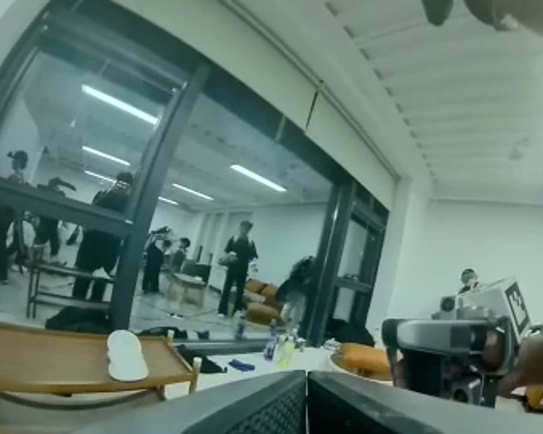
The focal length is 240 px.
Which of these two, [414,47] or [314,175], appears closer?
[414,47]

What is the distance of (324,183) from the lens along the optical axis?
8.326 ft

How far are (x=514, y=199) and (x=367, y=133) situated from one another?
2286 mm

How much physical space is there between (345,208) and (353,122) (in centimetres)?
83.3

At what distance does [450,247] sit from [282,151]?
256.1cm

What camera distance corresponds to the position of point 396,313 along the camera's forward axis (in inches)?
100.57

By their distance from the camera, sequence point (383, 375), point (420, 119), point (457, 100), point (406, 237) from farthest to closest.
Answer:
point (406, 237), point (420, 119), point (457, 100), point (383, 375)

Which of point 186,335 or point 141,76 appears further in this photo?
point 186,335

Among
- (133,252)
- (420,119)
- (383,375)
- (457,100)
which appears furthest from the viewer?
(420,119)

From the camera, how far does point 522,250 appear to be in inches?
83.39

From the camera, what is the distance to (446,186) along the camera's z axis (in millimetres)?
3040

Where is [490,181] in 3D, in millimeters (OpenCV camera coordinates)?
(2874, -580, 2508)

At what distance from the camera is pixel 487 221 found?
2541 mm

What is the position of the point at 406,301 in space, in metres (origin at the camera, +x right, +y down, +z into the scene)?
(1.748, 1.077, 2.727)

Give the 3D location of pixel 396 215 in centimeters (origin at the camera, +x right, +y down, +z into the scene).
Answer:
(152.8, -5.1, 276.0)

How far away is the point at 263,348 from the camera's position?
1.681m

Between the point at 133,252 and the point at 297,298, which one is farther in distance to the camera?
the point at 297,298

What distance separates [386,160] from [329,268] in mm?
1472

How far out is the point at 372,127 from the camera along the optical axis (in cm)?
221.7

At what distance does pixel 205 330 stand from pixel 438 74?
2.832 meters

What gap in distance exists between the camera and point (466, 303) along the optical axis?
0.220 meters

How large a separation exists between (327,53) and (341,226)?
4.845 feet

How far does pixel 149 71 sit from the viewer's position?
113.4 cm
